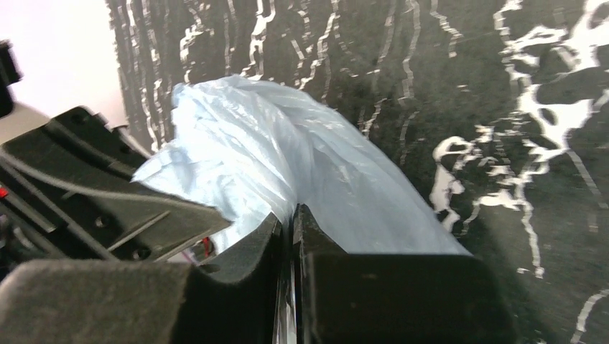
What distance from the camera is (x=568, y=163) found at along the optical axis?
14.7 centimetres

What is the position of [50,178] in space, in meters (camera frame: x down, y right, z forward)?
(0.002, -0.133, 0.161)

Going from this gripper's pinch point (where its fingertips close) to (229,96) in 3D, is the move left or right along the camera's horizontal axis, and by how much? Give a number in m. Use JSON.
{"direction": "left", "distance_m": 0.035}

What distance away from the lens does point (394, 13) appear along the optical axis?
0.184 meters

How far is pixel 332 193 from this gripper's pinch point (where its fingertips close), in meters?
0.033

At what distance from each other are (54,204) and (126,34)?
40.2 centimetres

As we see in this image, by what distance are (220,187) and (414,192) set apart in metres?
0.111

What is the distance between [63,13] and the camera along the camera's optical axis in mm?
496

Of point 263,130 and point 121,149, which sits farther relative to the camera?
point 121,149

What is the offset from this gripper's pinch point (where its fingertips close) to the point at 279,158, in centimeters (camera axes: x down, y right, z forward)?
(-2.6, -0.6, 1.1)

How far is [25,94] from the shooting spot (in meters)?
0.507

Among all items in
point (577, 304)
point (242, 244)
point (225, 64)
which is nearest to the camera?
point (242, 244)

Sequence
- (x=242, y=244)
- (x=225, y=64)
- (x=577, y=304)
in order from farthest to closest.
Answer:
1. (x=225, y=64)
2. (x=577, y=304)
3. (x=242, y=244)

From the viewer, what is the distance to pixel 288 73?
10.20 inches

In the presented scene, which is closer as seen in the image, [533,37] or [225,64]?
[533,37]

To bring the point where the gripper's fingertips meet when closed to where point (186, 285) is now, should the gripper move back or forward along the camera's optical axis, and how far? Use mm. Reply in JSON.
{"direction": "back", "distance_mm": 111}

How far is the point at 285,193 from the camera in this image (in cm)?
14.9

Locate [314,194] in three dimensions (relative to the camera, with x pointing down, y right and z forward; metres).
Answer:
(0.010, 0.005, 0.167)

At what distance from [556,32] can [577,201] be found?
0.261ft

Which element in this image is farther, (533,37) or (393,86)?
(393,86)

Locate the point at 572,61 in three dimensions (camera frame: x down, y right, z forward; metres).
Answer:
(-0.051, 0.118, 0.136)

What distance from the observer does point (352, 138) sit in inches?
6.89

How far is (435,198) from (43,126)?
0.240 metres

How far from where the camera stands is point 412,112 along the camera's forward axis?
195 mm

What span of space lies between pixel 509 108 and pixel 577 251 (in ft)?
0.261

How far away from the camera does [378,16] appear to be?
7.52 inches

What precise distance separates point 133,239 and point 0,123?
9.7cm
